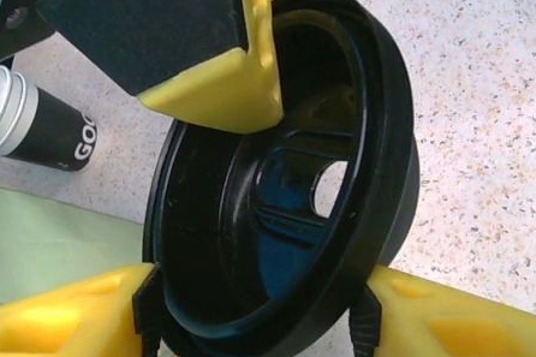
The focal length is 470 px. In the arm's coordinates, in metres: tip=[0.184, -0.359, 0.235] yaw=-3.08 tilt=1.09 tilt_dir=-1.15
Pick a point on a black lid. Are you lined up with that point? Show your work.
Black lid: at (262, 273)
Going straight down, the gripper lands at: (253, 289)
Offset right in the image: about -0.016 m
Offset up in the image: about 0.009 m
Image right, in the arm's axes = (cos(yaw), sin(yaw)) = (cos(-3.08), sin(-3.08)) = (-0.998, -0.062)
Image up, in the arm's axes = (-sin(yaw), cos(yaw)) = (0.062, -0.998)
Move = offset right * image right + offset up * image up = -0.016 * (-0.998, -0.062) + 0.009 * (0.062, -0.998) = (0.017, -0.008) m
New position = tip + move = (0.184, -0.359) + (0.017, -0.008) = (0.201, -0.367) m
Length of the move = sqrt(0.017^2 + (-0.008)^2) = 0.019 m
Lined up (within 0.02 m)? 0.019 < 0.02, so yes
